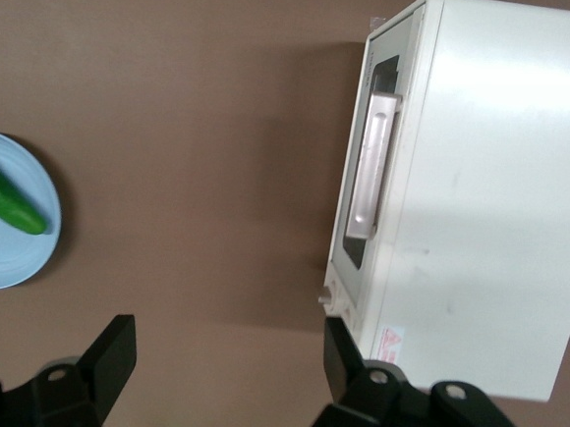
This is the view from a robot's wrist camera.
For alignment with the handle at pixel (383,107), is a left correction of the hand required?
nope
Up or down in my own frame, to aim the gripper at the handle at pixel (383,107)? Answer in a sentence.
In the gripper's frame, pointing straight at the handle at pixel (383,107) requires the gripper to move up.
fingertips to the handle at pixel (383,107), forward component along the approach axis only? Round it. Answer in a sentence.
The along-axis distance from the fingertips to the handle at pixel (383,107) works out to 19 centimetres.
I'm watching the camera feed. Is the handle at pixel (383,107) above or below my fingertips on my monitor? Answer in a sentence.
In the photo, the handle at pixel (383,107) is above the fingertips.
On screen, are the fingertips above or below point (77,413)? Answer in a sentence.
The fingertips appear above point (77,413) in the image.
